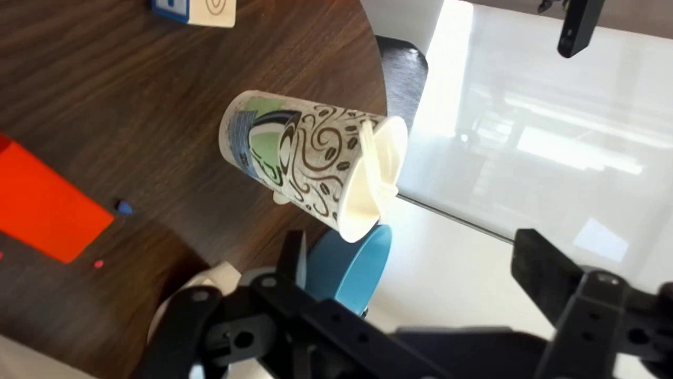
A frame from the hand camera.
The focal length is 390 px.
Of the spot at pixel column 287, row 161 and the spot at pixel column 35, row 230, the spot at pixel column 35, row 230 is lower.
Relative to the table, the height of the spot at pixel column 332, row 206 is 11.1 cm.
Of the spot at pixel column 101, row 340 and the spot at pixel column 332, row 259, the spot at pixel column 101, row 340 is lower.
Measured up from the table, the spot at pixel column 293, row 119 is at 5.9 cm.
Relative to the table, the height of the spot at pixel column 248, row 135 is 3.1 cm.
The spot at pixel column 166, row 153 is 0.0 cm above the table.
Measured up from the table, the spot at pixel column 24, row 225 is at 4.2 cm.
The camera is 19.7 cm above the table.
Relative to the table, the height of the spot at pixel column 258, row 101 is 2.2 cm.
